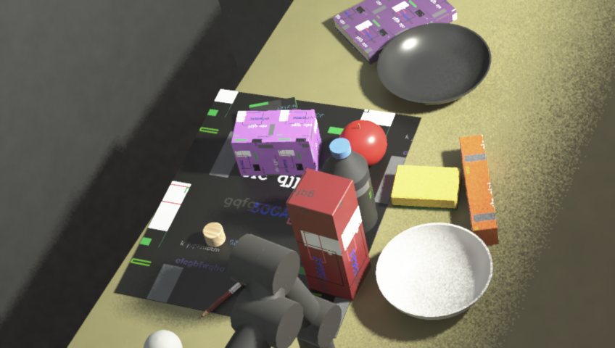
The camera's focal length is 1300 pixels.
**What's the distance from my viewpoint to the sponge near (426, 188)? (in m) A rough figure will do. Tell me briefly.**
About 2.0 meters from the camera.

**What's the distance from my viewpoint to the bowl near (434, 63)? (in m) A rough figure will do. Tell me briefly.**
About 2.2 meters from the camera.

**What's the distance from my viewpoint to the book near (388, 22)? (in m) A rough figure will do. Tell me briefly.**
About 2.3 meters from the camera.

**What's the distance from my viewpoint to pixel (453, 17)? (in m) A rough figure will do. Tell me briefly.**
About 2.3 meters from the camera.

**What's the distance from my viewpoint to the box near (329, 233)? (in m) A rough figure will do. Tell me briefly.**
About 1.8 meters from the camera.

**What's the distance from my viewpoint to pixel (420, 23)? (in m) A rough figure will do. Tell me briefly.**
About 2.3 meters from the camera.

**Pixel (231, 217) — depth? (in m) A rough figure will do. Tell me briefly.**
It's 2.1 meters away.

**i need the depth for pixel (254, 128)
(in m) A rough figure will do. Tell me briefly.**
Close to 2.1 meters.

